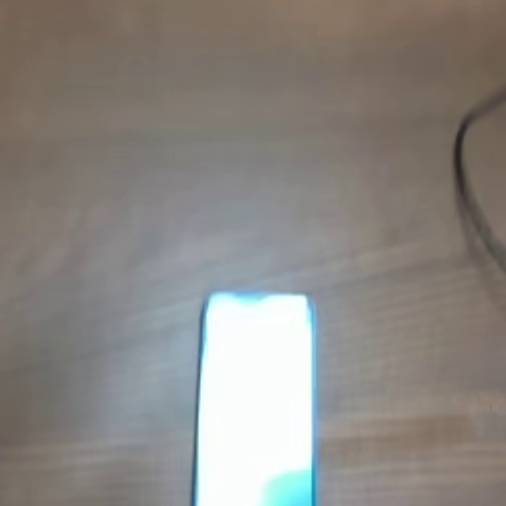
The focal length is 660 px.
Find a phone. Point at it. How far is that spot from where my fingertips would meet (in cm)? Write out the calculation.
Where the fingertips would meet: at (187, 404), depth ≈ 9.5 cm
Phone: at (254, 494), depth ≈ 40.3 cm
Ahead = object depth − fingertip depth = 40.3 − 9.5 = 30.8 cm
Right of the fingertips ≈ 3.8 cm
Down from the fingertips ≈ 16.5 cm
Distance = √(ahead² + right² + down²) = √(30.8² + 3.8² + 16.5²) = 35.1 cm
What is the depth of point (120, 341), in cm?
43.5
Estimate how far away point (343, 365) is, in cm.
44.8
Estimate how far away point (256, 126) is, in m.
0.510
